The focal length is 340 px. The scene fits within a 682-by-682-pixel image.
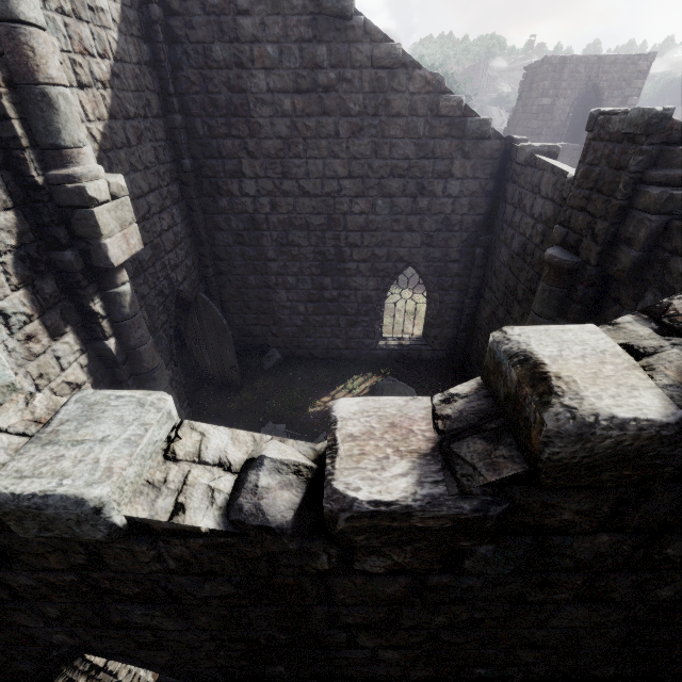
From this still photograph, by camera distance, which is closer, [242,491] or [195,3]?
[242,491]

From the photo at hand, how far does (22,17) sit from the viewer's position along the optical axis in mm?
4199

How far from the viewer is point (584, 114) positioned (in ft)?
86.3

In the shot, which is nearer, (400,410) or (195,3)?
(400,410)

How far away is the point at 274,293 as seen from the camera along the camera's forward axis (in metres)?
11.4

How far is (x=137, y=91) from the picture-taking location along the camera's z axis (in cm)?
738

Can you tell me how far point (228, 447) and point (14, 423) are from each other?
1.34m

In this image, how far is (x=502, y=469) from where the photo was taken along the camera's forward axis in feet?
5.69

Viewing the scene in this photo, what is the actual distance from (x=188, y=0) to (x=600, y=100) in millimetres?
25558

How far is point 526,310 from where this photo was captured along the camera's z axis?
7957mm

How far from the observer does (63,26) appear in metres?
5.48

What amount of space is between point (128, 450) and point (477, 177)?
1028cm

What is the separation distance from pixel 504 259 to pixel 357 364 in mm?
5919

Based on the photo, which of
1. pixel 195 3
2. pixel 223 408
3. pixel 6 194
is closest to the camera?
pixel 6 194

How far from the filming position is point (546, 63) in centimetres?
2131

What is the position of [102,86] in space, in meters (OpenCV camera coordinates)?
(-4.44, -4.74, 6.36)

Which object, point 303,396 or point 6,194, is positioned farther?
point 303,396

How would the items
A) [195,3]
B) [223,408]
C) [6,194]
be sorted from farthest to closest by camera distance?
1. [223,408]
2. [195,3]
3. [6,194]

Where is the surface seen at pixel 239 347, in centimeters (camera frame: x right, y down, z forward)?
(-377, 26, 1263)

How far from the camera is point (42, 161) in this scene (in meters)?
4.80

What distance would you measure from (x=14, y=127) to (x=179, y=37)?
555 centimetres

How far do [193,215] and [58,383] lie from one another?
606cm

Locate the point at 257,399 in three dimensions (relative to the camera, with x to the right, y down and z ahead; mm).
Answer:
(-2681, 1861, 10930)
